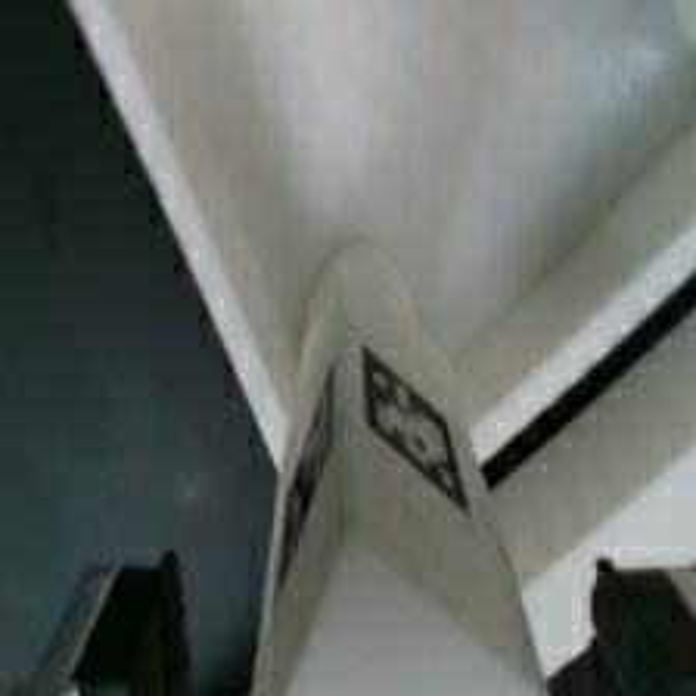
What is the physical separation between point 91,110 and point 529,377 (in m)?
0.122

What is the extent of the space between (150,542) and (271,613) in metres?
0.099

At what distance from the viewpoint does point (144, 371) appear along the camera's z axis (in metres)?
0.150

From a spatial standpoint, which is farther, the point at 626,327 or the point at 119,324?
the point at 119,324

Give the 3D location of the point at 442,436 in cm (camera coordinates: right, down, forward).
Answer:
(1.7, 1.0, 9.1)

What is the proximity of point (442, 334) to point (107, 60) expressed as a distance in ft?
0.310

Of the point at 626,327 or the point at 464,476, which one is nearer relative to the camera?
the point at 464,476

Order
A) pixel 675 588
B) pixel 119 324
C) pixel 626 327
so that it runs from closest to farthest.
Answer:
pixel 675 588 → pixel 626 327 → pixel 119 324

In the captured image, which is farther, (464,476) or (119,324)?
(119,324)

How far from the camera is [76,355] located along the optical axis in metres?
0.148

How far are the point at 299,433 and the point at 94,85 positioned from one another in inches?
3.18

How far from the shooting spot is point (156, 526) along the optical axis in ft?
0.531

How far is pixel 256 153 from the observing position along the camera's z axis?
13.3cm

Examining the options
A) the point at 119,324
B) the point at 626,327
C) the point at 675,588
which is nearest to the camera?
the point at 675,588

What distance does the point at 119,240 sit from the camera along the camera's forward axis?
141mm

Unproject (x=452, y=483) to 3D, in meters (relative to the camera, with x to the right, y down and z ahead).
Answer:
(0.017, 0.013, 0.082)

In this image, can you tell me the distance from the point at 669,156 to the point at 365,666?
124mm

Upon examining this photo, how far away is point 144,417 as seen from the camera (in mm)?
153

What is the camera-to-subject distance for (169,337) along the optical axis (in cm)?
14.8

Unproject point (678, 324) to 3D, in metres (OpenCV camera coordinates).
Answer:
(0.098, -0.003, 0.149)

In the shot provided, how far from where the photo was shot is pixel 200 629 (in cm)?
17.1

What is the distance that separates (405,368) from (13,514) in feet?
0.451

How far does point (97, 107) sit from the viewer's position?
133mm
